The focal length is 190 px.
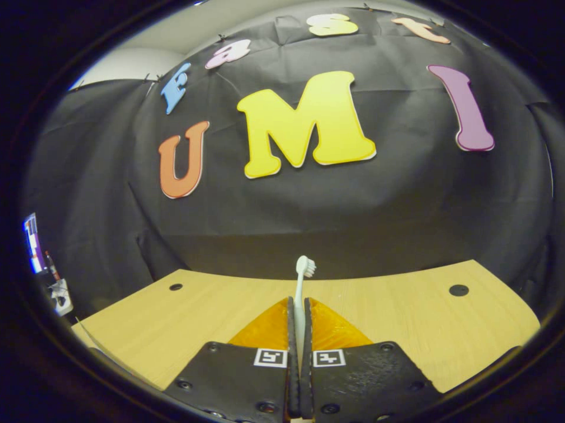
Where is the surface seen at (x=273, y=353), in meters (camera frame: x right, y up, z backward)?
(-0.007, -0.075, -0.063)

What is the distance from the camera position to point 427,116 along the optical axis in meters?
0.28

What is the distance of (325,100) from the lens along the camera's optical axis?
1.297 feet

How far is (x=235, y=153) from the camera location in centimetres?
52.7

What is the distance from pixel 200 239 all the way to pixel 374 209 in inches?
21.68

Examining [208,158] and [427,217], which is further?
[208,158]

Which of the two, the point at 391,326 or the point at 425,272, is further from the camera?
the point at 425,272

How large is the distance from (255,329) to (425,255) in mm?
487

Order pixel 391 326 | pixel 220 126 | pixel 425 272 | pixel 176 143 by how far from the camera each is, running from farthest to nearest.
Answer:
pixel 176 143 → pixel 220 126 → pixel 425 272 → pixel 391 326

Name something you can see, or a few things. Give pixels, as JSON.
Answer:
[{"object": "toothbrush", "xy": [299, 314]}]

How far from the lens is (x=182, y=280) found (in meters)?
0.61

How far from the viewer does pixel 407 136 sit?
32.3 centimetres

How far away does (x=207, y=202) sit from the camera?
1.906 feet

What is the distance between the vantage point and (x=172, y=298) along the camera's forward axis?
0.48m

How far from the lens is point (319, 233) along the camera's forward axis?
457mm

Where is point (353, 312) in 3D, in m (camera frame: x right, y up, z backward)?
(0.147, -0.251, -0.331)

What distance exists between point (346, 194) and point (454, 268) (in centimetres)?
40.8

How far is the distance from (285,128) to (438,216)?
0.46 meters
